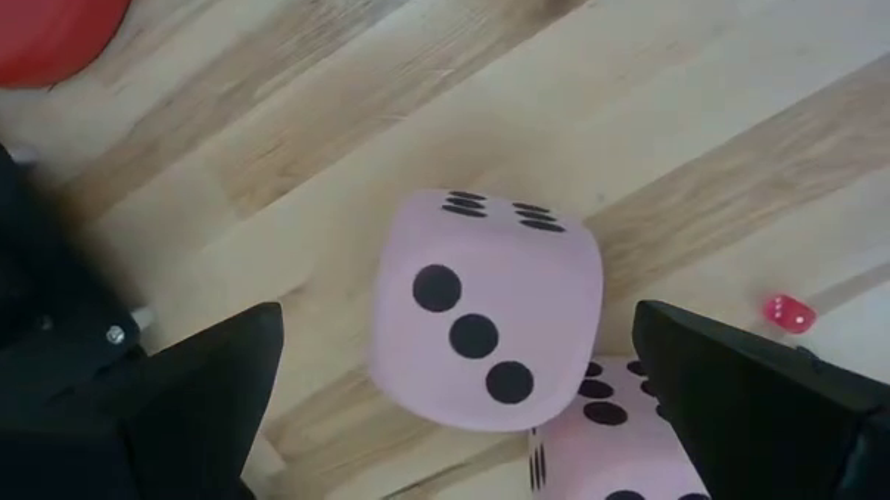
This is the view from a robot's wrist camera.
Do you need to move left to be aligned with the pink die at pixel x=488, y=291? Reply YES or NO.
NO
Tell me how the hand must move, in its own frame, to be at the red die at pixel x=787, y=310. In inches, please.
6.5 in right, 2.1 in down and 4.1 in forward
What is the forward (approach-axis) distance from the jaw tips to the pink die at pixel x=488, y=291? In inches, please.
2.0 in
